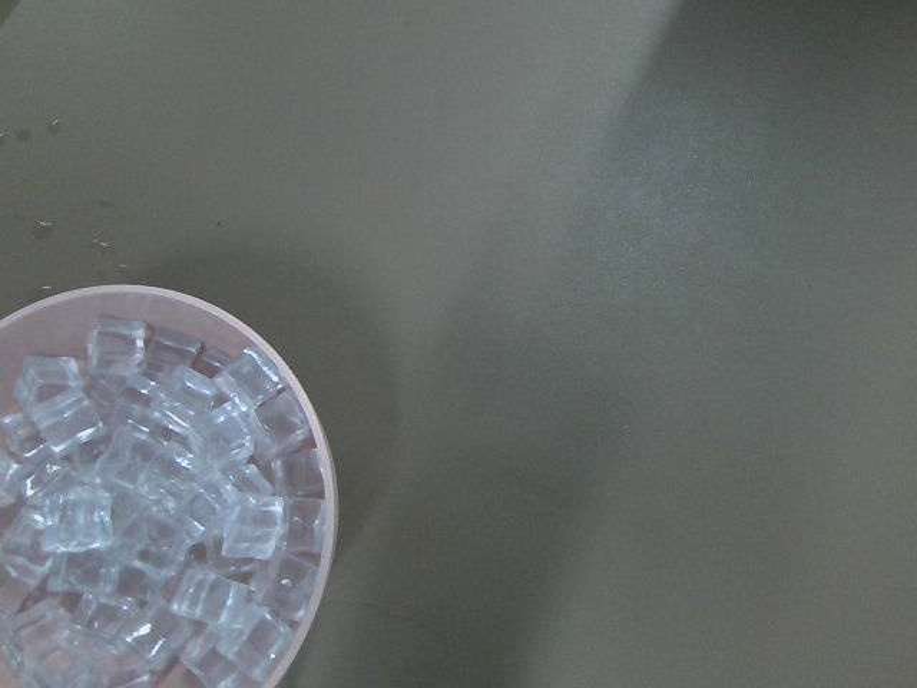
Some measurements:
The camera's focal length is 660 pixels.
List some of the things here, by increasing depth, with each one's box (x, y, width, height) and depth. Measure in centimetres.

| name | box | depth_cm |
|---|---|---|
| clear ice cube | [218, 605, 76, 76] | 29.0 |
| clear ice cube | [42, 484, 71, 68] | 29.6 |
| clear ice cube | [249, 552, 69, 69] | 29.7 |
| clear ice cube | [213, 347, 69, 63] | 30.0 |
| clear ice cube | [222, 494, 63, 65] | 30.1 |
| clear ice cube | [169, 568, 79, 58] | 30.2 |
| clear ice cube | [119, 602, 73, 69] | 30.3 |
| clear ice cube | [72, 593, 67, 48] | 30.5 |
| clear ice cube | [47, 549, 72, 46] | 30.6 |
| pink bowl | [0, 285, 337, 403] | 30.7 |
| clear ice cube | [285, 497, 40, 56] | 30.7 |
| clear ice cube | [255, 390, 57, 64] | 30.8 |
| clear ice cube | [205, 400, 49, 64] | 31.1 |
| clear ice cube | [272, 447, 52, 52] | 31.2 |
| clear ice cube | [30, 388, 75, 65] | 31.6 |
| clear ice cube | [13, 355, 70, 58] | 31.7 |
| clear ice cube | [86, 317, 62, 59] | 31.8 |
| clear ice cube | [143, 327, 59, 54] | 32.6 |
| clear ice cube | [193, 347, 39, 31] | 32.9 |

